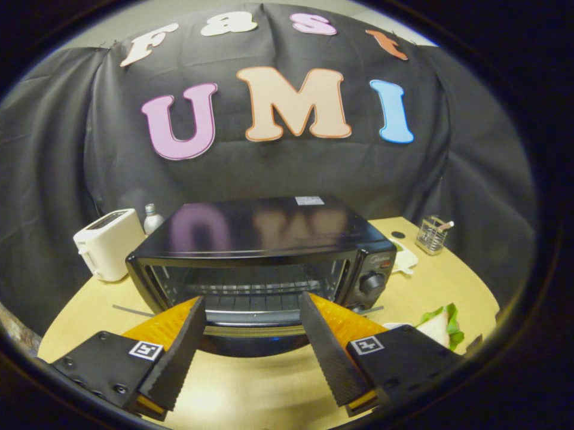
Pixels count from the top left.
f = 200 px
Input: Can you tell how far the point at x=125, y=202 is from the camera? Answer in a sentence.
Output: The point at x=125, y=202 is at a depth of 580 millimeters.
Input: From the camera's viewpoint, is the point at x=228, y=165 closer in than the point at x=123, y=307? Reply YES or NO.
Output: NO
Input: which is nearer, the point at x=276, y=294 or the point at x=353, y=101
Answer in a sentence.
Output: When the point at x=276, y=294 and the point at x=353, y=101 are compared by distance to the camera, the closer is the point at x=276, y=294.
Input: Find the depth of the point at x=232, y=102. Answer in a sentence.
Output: The range from the camera to the point at x=232, y=102 is 506 millimeters.
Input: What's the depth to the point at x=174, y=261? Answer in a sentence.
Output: The depth at the point at x=174, y=261 is 173 millimeters.
